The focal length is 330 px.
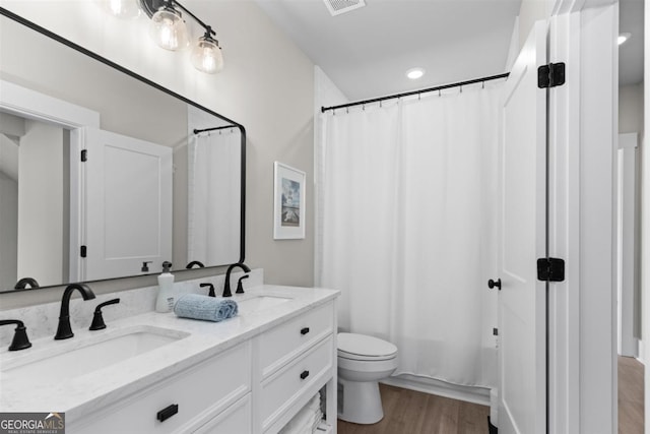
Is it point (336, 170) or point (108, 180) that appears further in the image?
point (336, 170)

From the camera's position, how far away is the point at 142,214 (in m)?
1.32

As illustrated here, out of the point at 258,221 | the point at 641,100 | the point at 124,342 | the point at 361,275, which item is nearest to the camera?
the point at 124,342

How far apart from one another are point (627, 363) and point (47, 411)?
12.8 feet

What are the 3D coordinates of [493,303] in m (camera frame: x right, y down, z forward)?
(1.11, 0.57, 2.16)

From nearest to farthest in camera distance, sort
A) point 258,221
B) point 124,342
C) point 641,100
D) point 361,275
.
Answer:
point 124,342, point 258,221, point 361,275, point 641,100

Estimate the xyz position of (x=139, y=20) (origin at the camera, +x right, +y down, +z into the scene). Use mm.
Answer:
(-744, -786, 1311)

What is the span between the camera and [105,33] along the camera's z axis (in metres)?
1.19

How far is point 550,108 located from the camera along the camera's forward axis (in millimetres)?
1171

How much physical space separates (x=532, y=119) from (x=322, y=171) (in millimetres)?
1706

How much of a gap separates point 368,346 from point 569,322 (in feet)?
4.06

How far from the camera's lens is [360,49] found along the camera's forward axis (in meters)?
2.52

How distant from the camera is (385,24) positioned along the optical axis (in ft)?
7.31

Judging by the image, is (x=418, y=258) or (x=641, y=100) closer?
(x=418, y=258)

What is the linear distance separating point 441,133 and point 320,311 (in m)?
1.54

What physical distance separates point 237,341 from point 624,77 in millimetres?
3790

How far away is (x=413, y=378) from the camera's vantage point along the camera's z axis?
244cm

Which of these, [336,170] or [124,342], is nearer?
[124,342]

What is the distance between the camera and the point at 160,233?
140 centimetres

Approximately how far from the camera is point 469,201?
2227mm

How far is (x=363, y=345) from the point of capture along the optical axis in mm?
2143

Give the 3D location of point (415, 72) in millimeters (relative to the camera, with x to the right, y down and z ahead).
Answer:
(806, -1279, 2896)

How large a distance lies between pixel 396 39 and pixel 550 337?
2.14m
